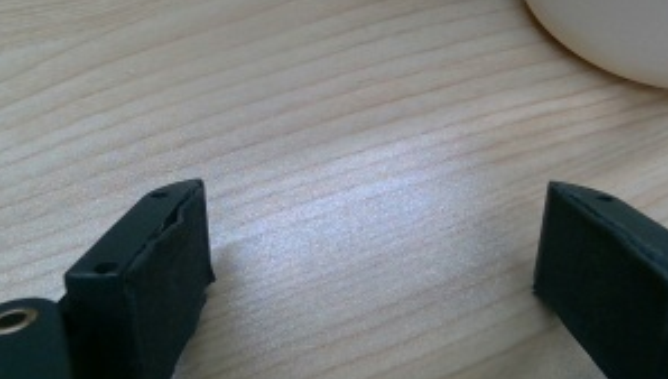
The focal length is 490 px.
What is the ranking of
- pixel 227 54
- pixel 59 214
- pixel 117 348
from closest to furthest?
pixel 117 348, pixel 59 214, pixel 227 54

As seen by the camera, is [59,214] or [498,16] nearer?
[59,214]

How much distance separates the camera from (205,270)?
0.098m

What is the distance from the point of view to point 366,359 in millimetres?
98

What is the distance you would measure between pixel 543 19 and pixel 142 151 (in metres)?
0.113

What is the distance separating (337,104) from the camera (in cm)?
12.8

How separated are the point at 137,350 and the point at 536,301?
3.15 inches

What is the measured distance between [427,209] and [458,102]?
34 mm

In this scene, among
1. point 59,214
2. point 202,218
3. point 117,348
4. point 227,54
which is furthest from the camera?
point 227,54

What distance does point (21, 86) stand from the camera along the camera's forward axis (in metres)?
0.130

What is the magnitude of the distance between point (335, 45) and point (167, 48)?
1.89 inches

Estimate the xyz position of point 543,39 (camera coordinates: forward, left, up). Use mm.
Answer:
(141, -61, 44)

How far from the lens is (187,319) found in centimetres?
8.0

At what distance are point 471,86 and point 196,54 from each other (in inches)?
3.03

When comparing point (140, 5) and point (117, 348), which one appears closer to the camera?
point (117, 348)

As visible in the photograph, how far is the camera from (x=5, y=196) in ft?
0.374

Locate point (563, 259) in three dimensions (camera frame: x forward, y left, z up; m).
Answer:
(0.084, -0.039, -0.012)

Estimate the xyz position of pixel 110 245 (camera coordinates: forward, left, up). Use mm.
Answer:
(68, 31, -8)

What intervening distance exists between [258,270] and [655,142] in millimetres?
104

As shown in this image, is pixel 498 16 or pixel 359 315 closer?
pixel 359 315

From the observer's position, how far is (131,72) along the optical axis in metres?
0.133

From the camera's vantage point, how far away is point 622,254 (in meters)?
0.070

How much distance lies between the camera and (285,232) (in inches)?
4.37
